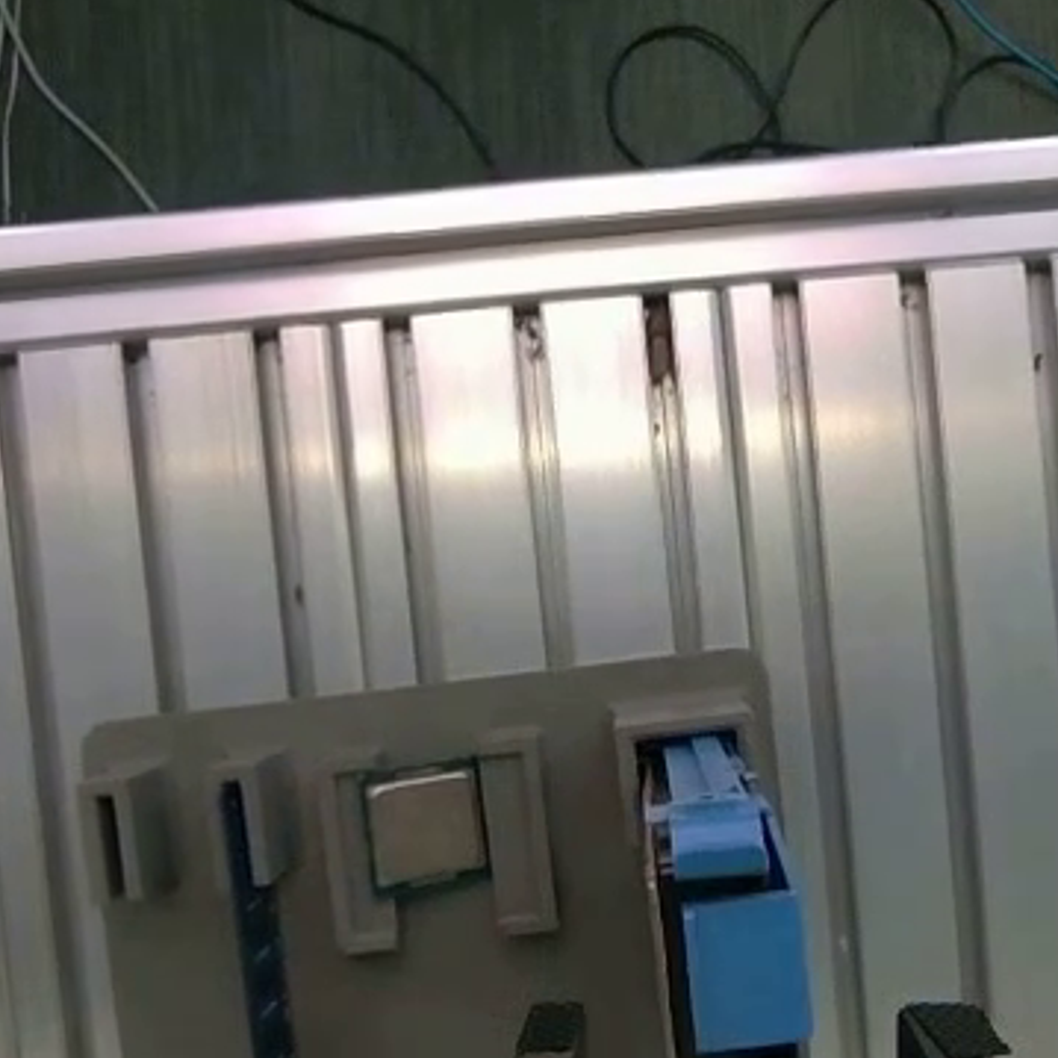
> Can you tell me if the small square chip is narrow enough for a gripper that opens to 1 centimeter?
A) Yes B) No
B
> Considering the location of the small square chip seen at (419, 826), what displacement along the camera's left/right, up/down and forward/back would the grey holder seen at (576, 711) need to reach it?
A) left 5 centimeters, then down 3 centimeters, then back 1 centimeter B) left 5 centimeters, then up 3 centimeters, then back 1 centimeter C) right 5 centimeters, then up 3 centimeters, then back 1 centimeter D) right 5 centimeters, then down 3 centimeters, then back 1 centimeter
A
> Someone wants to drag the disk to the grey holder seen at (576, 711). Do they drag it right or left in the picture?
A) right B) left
B
